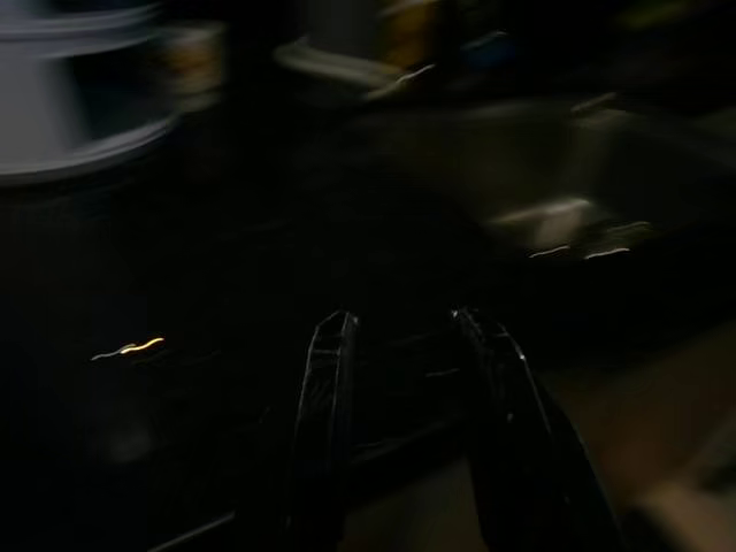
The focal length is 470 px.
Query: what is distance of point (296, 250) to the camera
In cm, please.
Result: Roughly 31.8 cm
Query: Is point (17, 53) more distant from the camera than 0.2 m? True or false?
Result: True
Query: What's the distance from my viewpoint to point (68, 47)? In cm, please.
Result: Roughly 34.9 cm
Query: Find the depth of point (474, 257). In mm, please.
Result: Roughly 328 mm
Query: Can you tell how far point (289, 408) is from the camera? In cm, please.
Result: Roughly 8.0 cm
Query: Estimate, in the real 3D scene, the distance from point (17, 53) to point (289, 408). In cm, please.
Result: Roughly 38.9 cm
